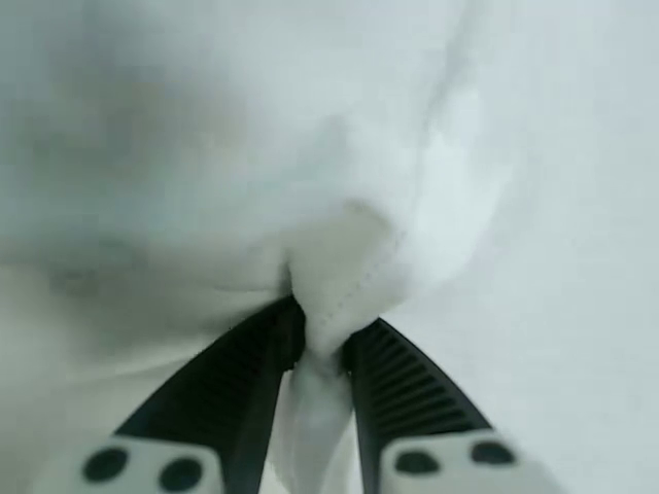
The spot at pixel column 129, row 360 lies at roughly 0.14 m from the camera.
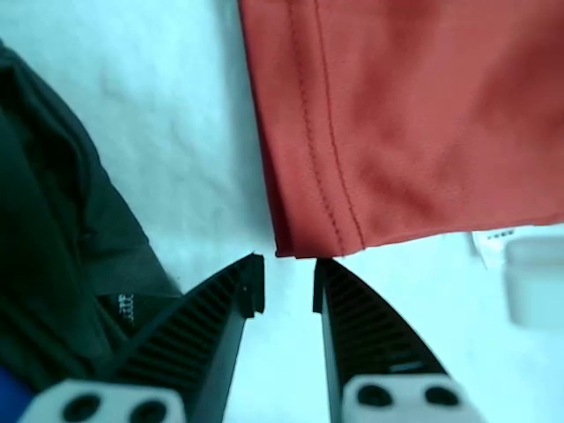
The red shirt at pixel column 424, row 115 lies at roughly 0.12 m from the camera.
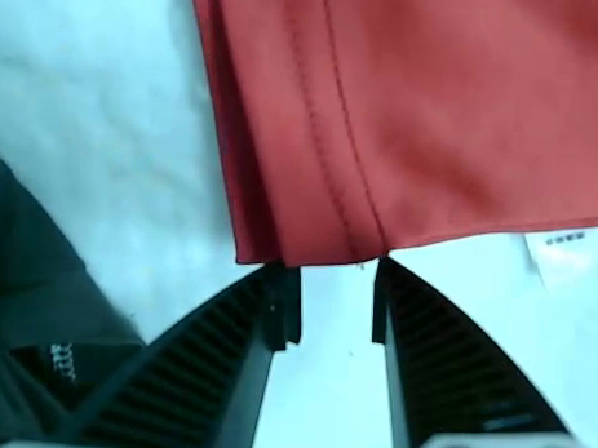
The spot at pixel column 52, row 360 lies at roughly 0.15 m from the camera.
